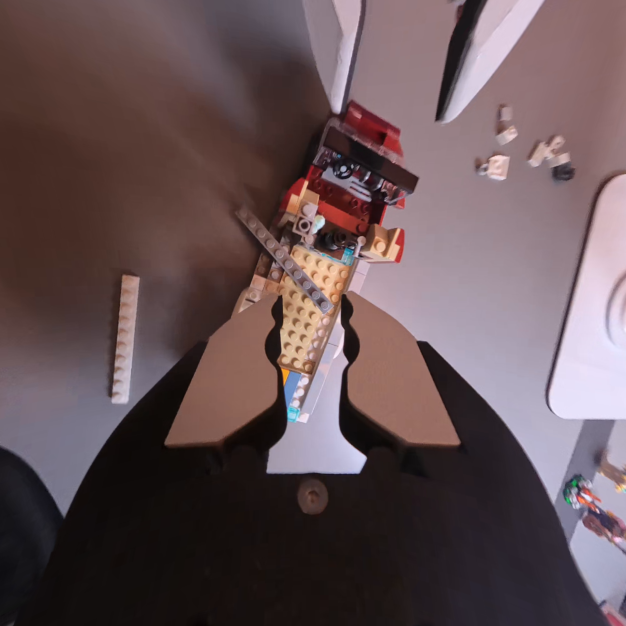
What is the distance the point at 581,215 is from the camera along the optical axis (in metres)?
0.230

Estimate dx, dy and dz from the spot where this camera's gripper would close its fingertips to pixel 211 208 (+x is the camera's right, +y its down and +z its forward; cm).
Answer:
(-6.4, -5.7, 2.1)

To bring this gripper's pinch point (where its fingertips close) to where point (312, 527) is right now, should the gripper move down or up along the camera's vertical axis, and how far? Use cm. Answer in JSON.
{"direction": "down", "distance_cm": 4.6}

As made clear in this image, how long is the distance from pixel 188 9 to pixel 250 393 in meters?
0.211

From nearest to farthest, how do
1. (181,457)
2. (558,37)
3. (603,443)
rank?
1. (181,457)
2. (558,37)
3. (603,443)

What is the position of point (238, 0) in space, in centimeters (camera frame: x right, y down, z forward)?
(-4.3, -18.0, 15.1)

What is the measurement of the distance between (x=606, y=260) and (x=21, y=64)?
43.9 cm

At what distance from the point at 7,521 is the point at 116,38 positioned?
0.276 meters

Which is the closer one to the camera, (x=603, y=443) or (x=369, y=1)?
(x=369, y=1)

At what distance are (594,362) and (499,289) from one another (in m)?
0.142

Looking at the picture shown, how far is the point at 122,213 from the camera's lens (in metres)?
0.155

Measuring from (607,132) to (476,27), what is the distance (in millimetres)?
262

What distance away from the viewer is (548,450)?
269mm

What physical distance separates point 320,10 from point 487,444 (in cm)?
13.0

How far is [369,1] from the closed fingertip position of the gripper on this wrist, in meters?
0.193

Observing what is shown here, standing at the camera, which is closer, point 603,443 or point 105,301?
point 105,301

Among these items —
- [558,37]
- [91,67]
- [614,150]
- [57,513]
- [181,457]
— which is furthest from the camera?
[614,150]

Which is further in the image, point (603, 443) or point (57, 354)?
point (603, 443)

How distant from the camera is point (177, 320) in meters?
0.171

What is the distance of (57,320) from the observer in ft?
0.512

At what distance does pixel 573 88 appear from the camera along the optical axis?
0.685 ft

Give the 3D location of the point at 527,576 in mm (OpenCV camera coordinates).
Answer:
(33, 41, 41)

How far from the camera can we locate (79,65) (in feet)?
0.458

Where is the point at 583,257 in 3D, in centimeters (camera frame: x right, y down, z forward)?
(24.3, -5.0, 23.6)

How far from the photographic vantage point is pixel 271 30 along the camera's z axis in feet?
0.515

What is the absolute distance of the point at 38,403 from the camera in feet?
0.527

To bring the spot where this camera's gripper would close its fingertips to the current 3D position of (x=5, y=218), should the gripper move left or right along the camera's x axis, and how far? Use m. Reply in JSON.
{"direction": "left", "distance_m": 0.167}
